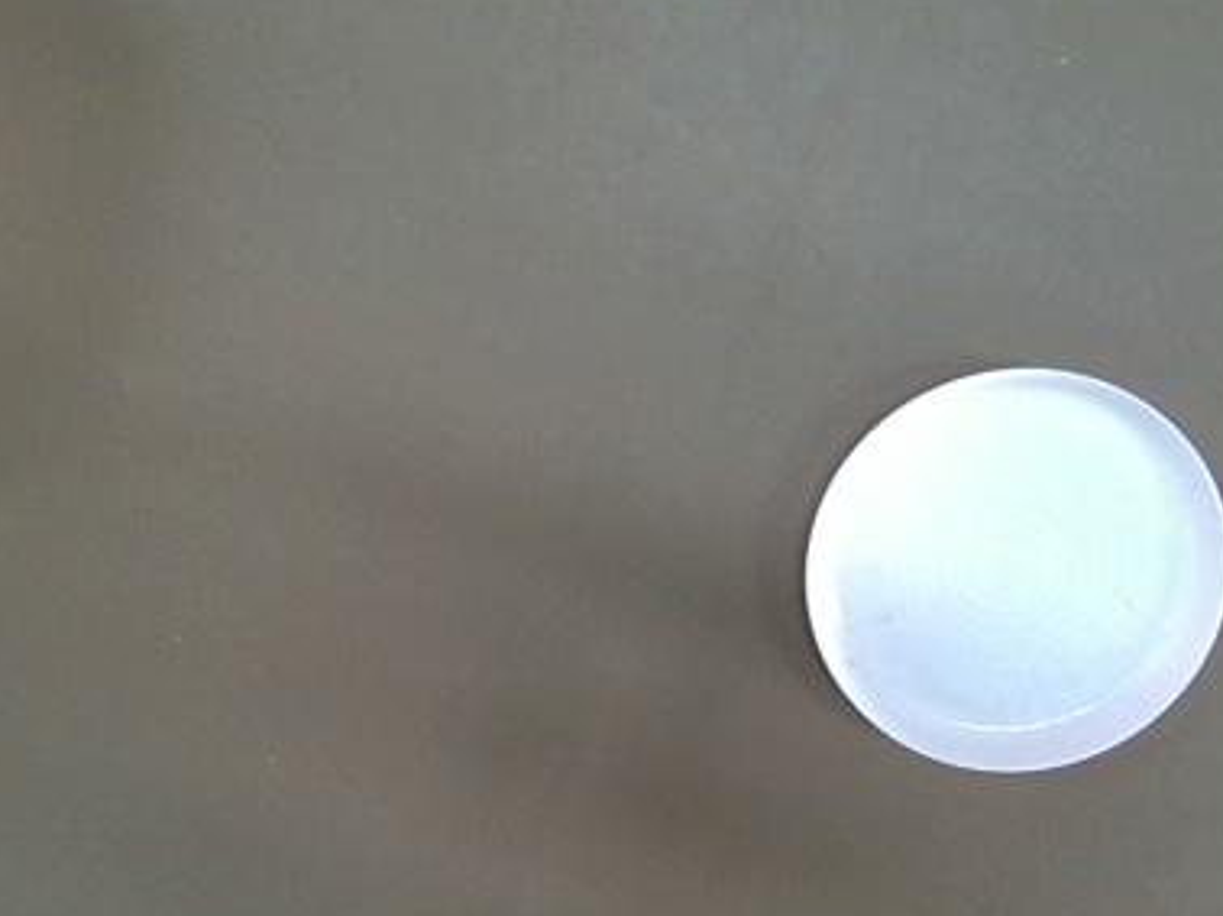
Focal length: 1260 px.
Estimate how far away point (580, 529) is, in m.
0.601
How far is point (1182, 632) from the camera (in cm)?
56.7
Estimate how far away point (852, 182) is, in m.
0.549
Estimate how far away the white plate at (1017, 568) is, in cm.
56.1
